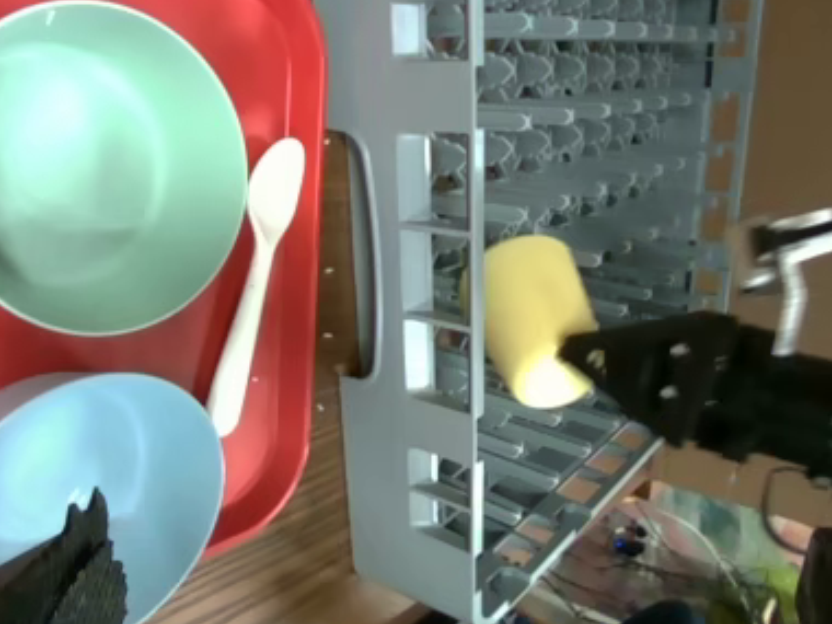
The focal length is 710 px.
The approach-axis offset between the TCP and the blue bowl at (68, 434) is 18.0 cm.
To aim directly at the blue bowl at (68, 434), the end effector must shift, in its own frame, down.
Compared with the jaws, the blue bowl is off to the left.
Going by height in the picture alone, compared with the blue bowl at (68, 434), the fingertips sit lower.
